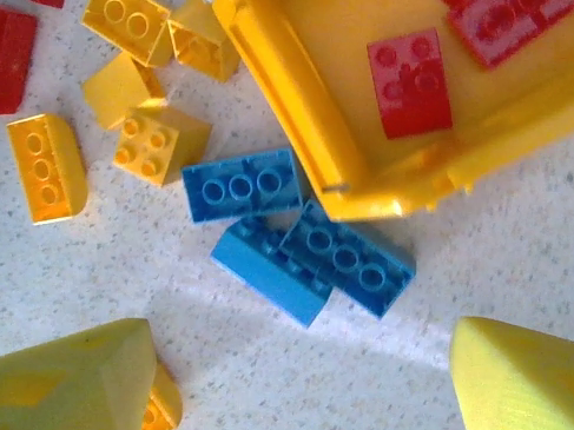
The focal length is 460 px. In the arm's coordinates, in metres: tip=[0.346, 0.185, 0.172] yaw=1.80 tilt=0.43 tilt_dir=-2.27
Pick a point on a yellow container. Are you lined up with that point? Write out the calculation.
Yellow container: at (282, 83)
Where the gripper would land: (365, 223)
Gap right in the image ≈ -0.039 m
Gap up in the image ≈ 0.059 m
Image right, in the arm's axes = (cos(yaw), sin(yaw)) = (cos(1.80), sin(1.80)) = (-0.227, 0.974)
Image up, in the arm's axes = (-sin(yaw), cos(yaw)) = (-0.974, -0.227)
Move = gap right × image right + gap up × image up = -0.039 × (-0.227, 0.974) + 0.059 × (-0.974, -0.227) = (-0.049, -0.051) m
New position = tip + move = (0.346, 0.185) + (-0.049, -0.051) = (0.297, 0.134) m
Distance to move = √((-0.049)² + (-0.051)²) = 0.071 m
Lined up (within 0.02 m)? 0.071 ≥ 0.02, so no
